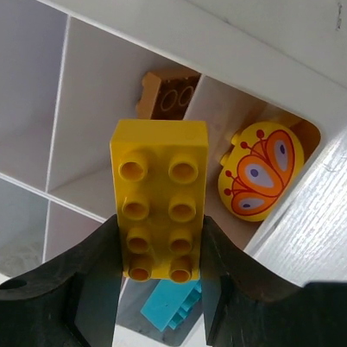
Depth comparison of the orange-brown lego at column 169, row 95 and the long yellow lego at column 157, row 196: the farther is the orange-brown lego.
The depth of the cyan lego at column 172, row 302 is 8 inches.
